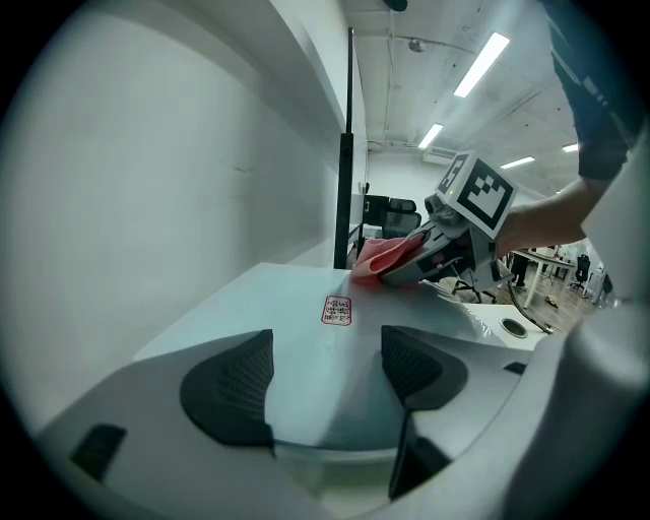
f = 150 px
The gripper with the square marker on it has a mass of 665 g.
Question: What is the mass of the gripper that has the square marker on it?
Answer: 665 g

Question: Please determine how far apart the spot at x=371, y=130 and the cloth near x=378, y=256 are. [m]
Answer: 4.52 metres

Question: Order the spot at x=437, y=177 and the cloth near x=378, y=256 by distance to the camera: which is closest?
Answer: the cloth near x=378, y=256

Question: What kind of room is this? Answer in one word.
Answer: Office

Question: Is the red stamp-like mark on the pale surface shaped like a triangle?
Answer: No, the red mark is roughly square.

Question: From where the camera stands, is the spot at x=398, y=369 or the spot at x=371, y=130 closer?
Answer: the spot at x=398, y=369

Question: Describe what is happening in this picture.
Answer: A hand-held gripper with a black-and-white marker on it holds a pink cloth against a glossy pale surface, with desks and chairs in the background.

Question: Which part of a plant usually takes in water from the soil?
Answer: The roots

